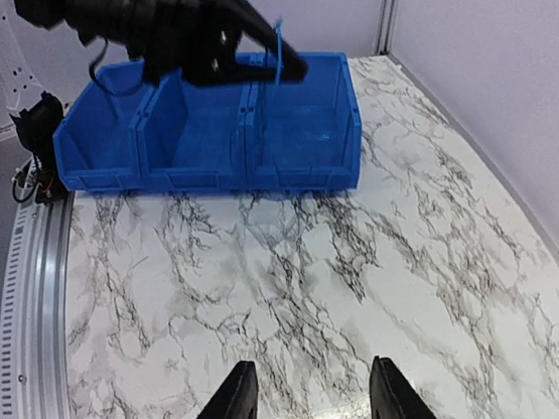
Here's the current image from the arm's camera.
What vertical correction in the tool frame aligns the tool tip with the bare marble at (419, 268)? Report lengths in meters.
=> down by 0.184
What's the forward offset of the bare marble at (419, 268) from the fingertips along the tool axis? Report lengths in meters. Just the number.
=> 0.291
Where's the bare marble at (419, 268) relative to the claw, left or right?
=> right
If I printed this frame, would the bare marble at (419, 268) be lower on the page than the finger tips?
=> no
